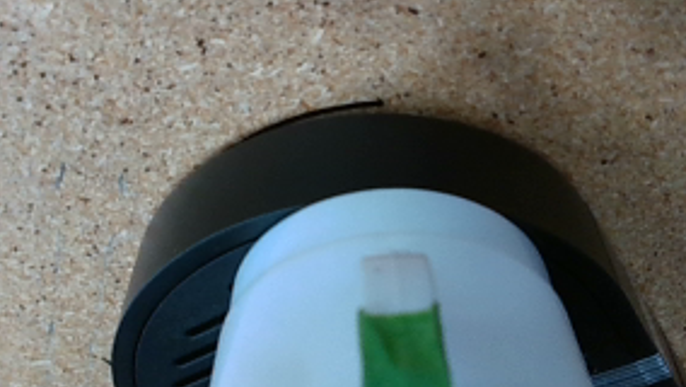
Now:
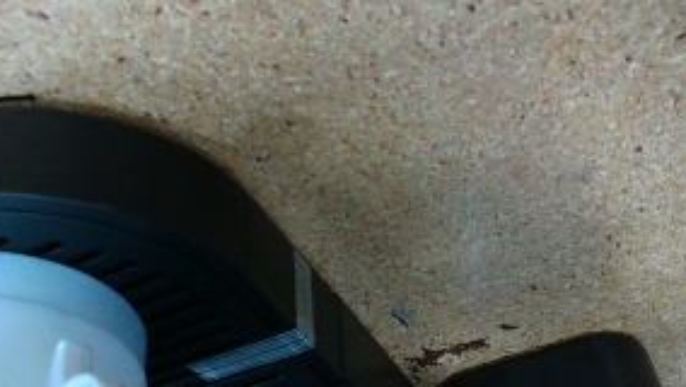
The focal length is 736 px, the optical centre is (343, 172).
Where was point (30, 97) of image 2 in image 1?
[377, 103]
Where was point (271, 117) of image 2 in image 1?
[630, 111]
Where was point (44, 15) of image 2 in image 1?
[414, 10]
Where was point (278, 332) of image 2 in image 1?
[637, 359]
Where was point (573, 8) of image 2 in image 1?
out of view
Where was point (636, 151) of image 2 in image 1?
out of view
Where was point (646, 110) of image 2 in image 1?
out of view
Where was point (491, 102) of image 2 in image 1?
out of view
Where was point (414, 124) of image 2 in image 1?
out of view
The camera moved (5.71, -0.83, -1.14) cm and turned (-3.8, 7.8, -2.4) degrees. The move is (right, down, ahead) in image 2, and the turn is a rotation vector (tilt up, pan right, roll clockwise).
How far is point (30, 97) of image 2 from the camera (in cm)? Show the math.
Match in image 1: (377, 103)
Lens distortion: small
Corrected for the turn = (377, 103) rotated by (3.8, -7.8, 2.4) degrees = (280, 52)
Parallax in x = 280 - 30 = 250 px
Pixels from centre = 280 - 343 = -63 px
Depth = (focal length * move right - pixels from centre * move ahead) / parallax = (736 * 5.71 - (-63) * (-1.14)) / 250 = (4202.56 - 71.82) / 250 = 4130.74 / 250 = 16.5 cm
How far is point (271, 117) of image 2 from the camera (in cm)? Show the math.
Match in image 1: (630, 111)
Lens distortion: small
Corrected for the turn = (630, 111) rotated by (3.8, -7.8, 2.4) degrees = (524, 75)
Parallax in x = 524 - 271 = 253 px
Pixels from centre = 524 - 343 = 181 px
Depth = (focal length * move right - pixels from centre * move ahead) / parallax = (736 * 5.71 - 181 * (-1.14)) / 253 = (4202.56 - (-206.34)) / 253 = 4408.9 / 253 = 17.4 cm
